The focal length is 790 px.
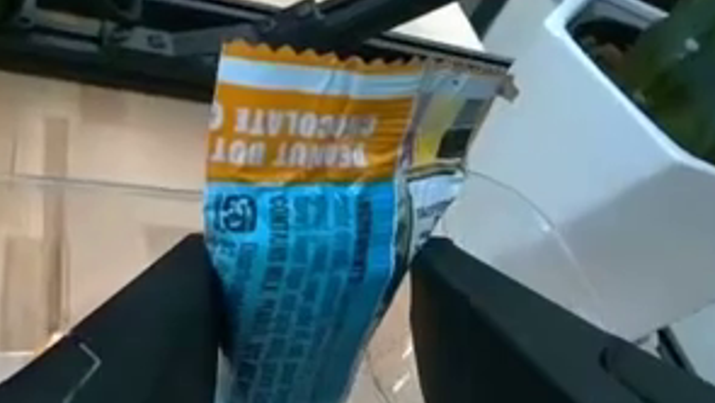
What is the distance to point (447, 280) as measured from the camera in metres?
0.09

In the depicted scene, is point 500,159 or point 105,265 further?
point 500,159

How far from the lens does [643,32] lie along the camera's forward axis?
13.63 inches

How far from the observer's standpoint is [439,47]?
1.680 feet

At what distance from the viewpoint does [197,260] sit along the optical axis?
9.6 centimetres

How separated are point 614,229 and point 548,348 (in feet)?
0.81

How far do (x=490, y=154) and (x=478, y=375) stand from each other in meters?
0.27

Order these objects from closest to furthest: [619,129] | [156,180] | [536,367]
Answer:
1. [536,367]
2. [619,129]
3. [156,180]

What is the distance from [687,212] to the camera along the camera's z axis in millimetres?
299

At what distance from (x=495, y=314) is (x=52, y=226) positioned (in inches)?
10.33

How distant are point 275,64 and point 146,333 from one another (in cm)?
3.3

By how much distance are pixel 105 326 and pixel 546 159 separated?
0.878 feet

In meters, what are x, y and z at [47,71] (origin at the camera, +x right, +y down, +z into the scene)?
(-0.148, -0.061, 0.355)

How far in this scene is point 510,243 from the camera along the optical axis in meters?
0.34

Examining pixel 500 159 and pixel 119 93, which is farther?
pixel 119 93

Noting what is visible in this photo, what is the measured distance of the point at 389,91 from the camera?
92mm

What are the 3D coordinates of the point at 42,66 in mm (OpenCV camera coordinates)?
(-150, -63, 353)

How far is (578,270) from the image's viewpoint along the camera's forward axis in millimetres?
331

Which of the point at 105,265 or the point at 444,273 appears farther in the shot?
the point at 105,265

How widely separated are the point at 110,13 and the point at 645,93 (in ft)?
0.82

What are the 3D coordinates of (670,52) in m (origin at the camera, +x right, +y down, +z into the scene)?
(0.120, -0.059, 0.322)

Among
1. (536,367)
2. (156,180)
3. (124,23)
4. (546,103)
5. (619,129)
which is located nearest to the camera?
(536,367)

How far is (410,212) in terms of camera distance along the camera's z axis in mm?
101
